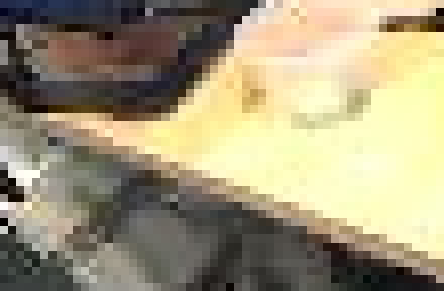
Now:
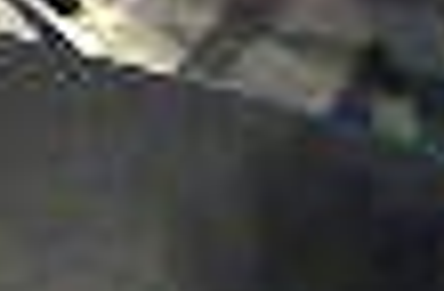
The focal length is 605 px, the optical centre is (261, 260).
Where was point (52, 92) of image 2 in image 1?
[4, 275]
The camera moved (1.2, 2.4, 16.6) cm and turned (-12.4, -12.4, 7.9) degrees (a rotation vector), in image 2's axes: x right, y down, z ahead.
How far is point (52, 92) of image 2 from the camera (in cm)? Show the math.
In image 1: (4, 275)
Lens distortion: too large to triangulate
Depth by eye ~ 32.4 cm
